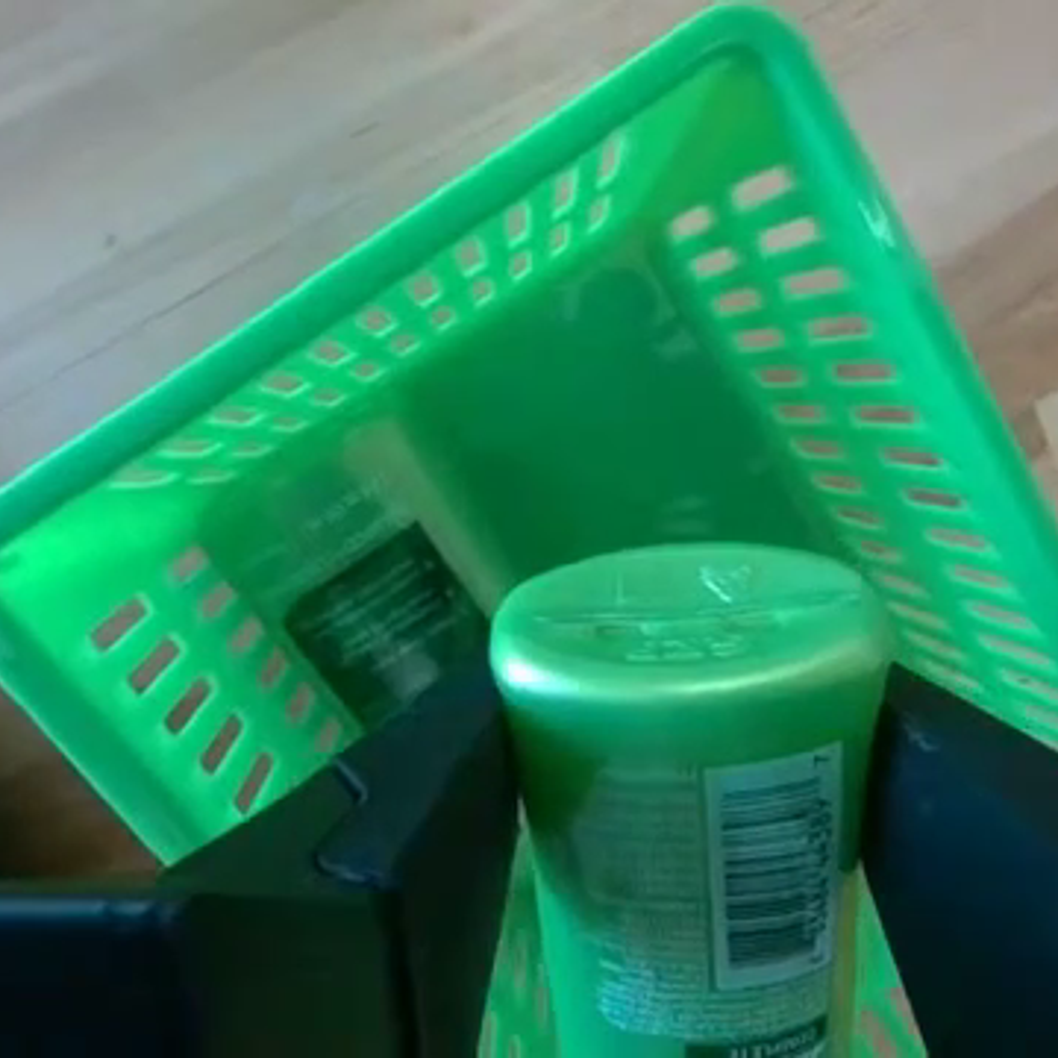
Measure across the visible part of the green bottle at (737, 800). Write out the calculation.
True size ~ 3.0 cm
Endpoints: (521, 800), (862, 800)
Size in pixels = 862 - 521 = 341 px
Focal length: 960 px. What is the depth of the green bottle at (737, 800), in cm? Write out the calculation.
Depth = focal length * true size / size in pixels = 960 * 3.0 / 341 = 8.4 cm
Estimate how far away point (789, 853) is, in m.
0.082
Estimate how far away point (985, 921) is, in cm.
6.9
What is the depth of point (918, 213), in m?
0.175
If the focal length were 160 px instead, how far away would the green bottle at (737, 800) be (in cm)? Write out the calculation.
Depth = focal length * true size / size in pixels = 160 * 3.0 / 341 = 1.4 cm
